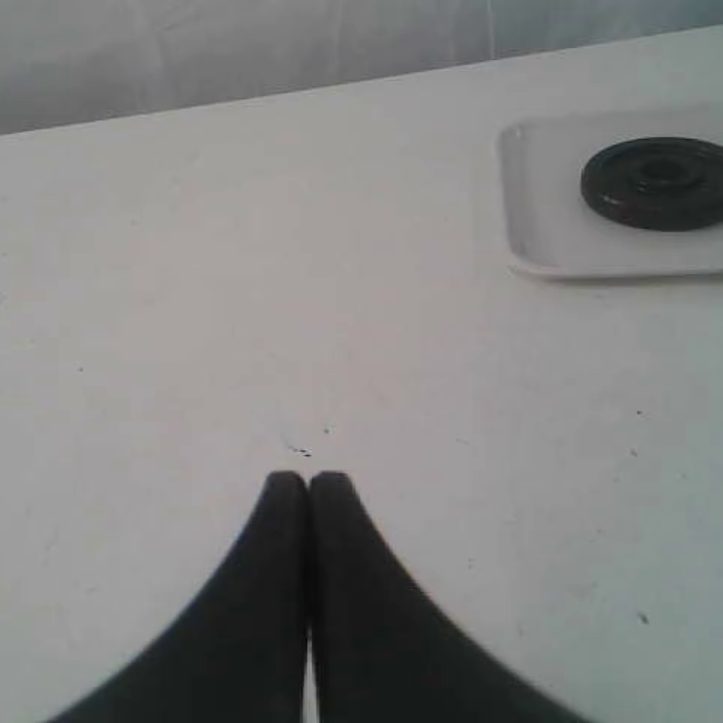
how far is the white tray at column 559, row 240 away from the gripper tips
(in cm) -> About 35.6 cm.
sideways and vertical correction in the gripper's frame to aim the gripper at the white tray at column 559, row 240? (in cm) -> 15.0 cm to the right and 3.2 cm down.
